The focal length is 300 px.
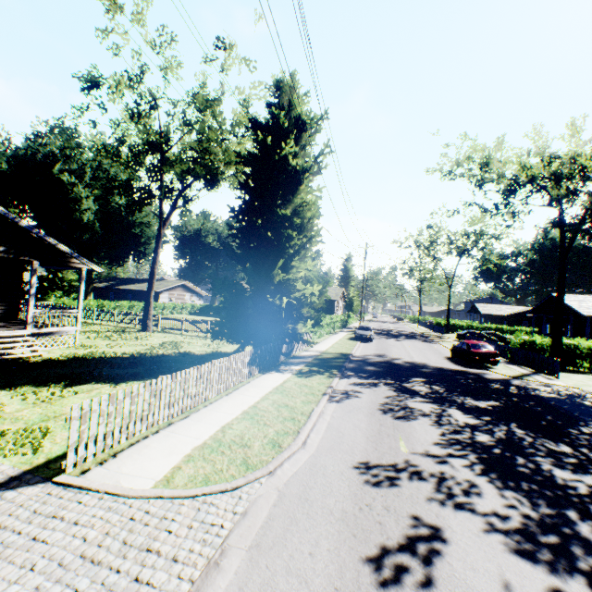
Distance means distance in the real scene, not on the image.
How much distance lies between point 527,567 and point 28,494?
7655 mm

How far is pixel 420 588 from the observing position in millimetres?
3703

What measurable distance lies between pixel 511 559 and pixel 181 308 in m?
49.7

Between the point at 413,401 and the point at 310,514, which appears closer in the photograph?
the point at 310,514

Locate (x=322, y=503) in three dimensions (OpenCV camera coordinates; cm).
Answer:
(46, 360, 514)

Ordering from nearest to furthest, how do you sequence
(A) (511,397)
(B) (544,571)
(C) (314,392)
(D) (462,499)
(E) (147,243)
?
(B) (544,571) < (D) (462,499) < (C) (314,392) < (A) (511,397) < (E) (147,243)

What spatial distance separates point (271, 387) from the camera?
38.0 ft

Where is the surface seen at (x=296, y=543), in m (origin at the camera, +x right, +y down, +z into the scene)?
(0.01, 3.54, 4.24)

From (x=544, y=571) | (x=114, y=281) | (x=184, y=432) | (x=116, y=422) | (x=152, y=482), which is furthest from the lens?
(x=114, y=281)

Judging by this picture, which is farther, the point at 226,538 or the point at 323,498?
the point at 323,498

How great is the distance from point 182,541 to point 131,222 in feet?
151

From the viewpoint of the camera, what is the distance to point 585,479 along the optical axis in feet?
21.9

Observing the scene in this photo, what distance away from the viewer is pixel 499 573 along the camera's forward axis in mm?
4012

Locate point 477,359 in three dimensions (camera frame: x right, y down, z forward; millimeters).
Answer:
(12550, 4375, 20438)

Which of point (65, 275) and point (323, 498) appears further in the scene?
point (65, 275)

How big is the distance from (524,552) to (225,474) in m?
4.91

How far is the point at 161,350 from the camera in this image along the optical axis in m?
17.6

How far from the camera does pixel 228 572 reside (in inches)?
146

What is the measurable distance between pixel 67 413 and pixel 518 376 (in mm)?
22255

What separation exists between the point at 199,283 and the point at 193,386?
66.0m

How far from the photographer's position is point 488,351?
20.5 meters

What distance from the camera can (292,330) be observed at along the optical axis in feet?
50.7

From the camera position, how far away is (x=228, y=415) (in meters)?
8.43
